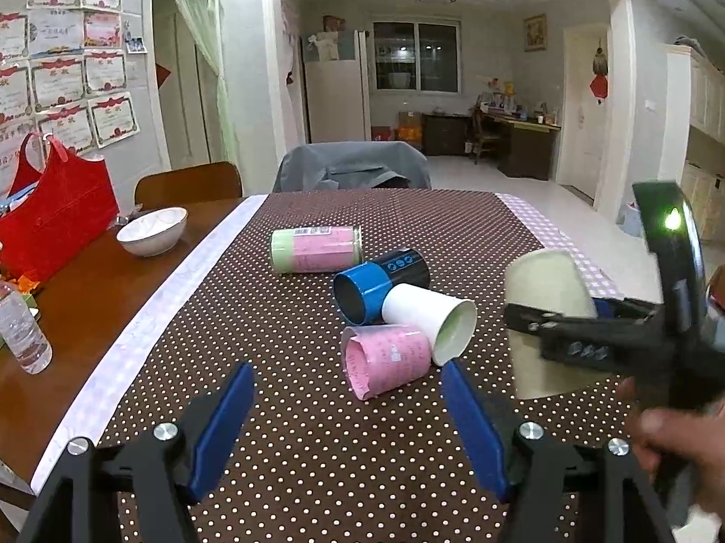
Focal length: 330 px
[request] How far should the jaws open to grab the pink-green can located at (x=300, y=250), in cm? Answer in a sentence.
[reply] The estimated width of the pink-green can located at (x=300, y=250) is 7 centimetres.
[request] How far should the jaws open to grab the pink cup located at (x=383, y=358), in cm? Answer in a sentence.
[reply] The estimated width of the pink cup located at (x=383, y=358) is 6 centimetres.
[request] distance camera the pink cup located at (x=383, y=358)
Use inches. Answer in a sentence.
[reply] Relative to the camera, the pink cup located at (x=383, y=358) sits at a depth of 11 inches.
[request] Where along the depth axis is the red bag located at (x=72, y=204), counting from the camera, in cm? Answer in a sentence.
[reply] The z-distance from the camera to the red bag located at (x=72, y=204) is 63 centimetres.
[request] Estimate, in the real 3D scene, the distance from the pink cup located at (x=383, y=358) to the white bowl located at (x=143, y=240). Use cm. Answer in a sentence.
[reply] The real-world distance between the pink cup located at (x=383, y=358) and the white bowl located at (x=143, y=240) is approximately 53 centimetres.
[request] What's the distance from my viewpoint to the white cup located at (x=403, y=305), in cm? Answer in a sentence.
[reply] Seen from the camera, the white cup located at (x=403, y=305) lies at a depth of 34 centimetres.
